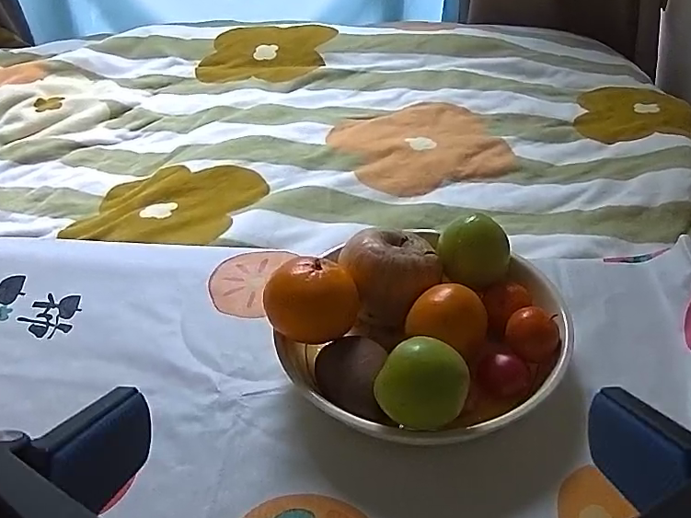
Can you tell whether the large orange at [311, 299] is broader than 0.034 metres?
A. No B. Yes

B. Yes

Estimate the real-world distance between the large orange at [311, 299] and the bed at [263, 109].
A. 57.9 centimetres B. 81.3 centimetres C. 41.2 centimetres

B. 81.3 centimetres

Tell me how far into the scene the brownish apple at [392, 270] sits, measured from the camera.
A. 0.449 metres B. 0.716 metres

A. 0.449 metres

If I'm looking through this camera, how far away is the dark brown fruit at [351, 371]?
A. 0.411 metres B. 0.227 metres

A. 0.411 metres

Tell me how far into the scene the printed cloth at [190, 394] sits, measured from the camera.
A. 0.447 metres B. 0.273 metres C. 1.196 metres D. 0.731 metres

A. 0.447 metres

